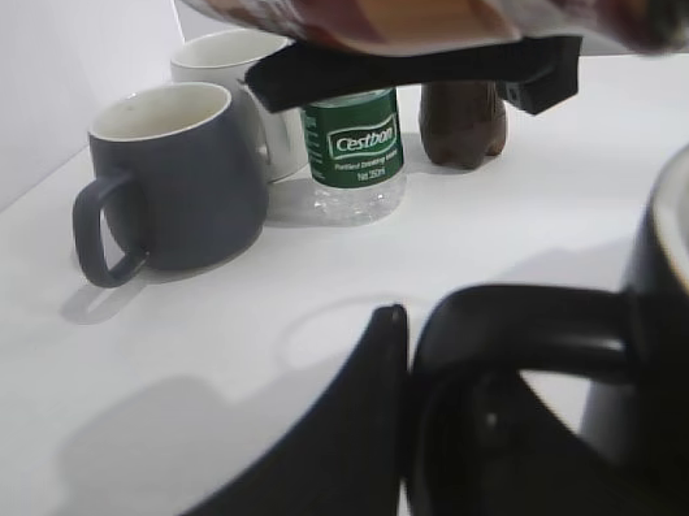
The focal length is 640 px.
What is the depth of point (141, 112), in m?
0.378
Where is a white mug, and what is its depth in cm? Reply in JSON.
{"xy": [219, 57], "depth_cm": 44.0}
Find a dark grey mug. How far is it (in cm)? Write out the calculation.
Pixel: (178, 187)
Edge pixels: (76, 200), (260, 159)
Size in pixels = √((260 - 76)² + (200 - 159)²) = 189 px
True size ≈ 10.1 cm
Depth = focal length · true size / size in pixels = 640 · 10.1 / 189 = 34.2 cm
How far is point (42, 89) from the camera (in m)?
0.484
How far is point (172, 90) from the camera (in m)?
0.387
